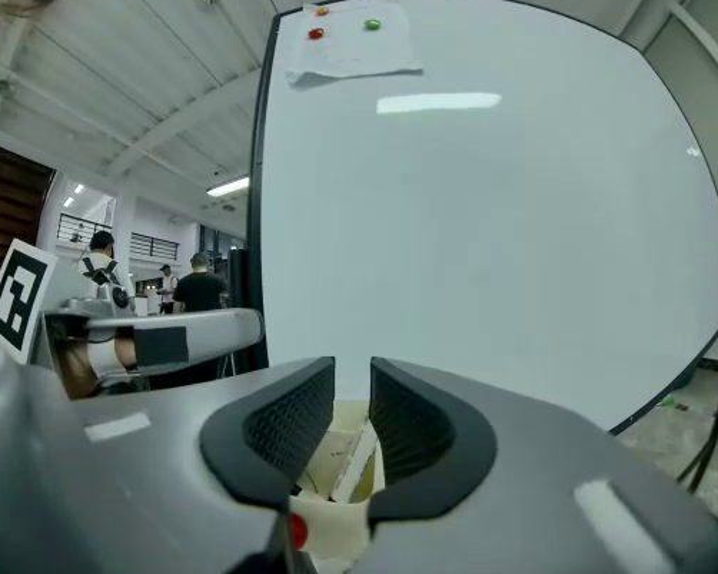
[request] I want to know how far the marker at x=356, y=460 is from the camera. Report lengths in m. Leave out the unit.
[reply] 0.14
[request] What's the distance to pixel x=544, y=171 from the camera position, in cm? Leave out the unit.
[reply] 18
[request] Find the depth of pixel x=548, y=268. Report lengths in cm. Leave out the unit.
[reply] 18
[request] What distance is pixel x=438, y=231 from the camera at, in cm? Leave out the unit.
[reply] 20
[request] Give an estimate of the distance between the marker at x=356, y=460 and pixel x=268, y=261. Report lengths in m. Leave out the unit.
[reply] 0.20
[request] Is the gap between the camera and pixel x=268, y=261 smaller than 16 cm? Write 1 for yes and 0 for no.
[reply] 0
